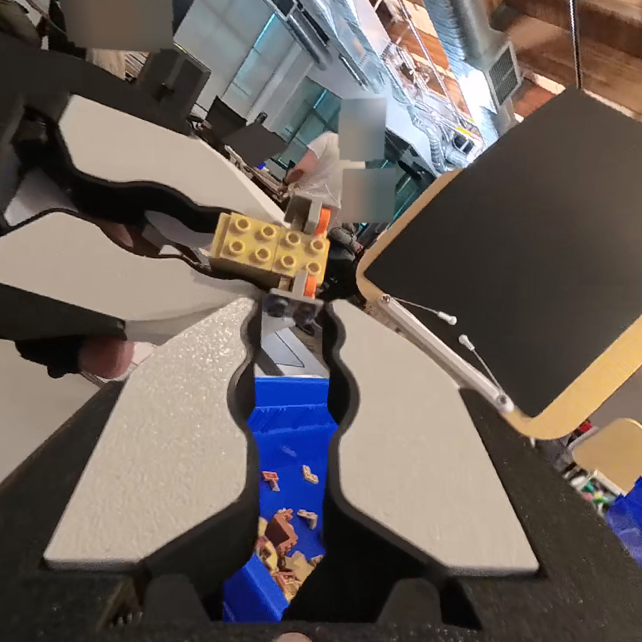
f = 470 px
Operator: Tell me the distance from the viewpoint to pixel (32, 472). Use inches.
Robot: 2.8 in
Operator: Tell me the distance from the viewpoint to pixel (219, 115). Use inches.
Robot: 175.3 in
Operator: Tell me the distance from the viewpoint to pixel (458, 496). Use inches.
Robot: 2.9 in
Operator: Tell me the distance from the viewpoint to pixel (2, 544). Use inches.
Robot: 2.4 in
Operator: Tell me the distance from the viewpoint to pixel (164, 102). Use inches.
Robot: 78.1 in
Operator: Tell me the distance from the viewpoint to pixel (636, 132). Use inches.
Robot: 27.2 in
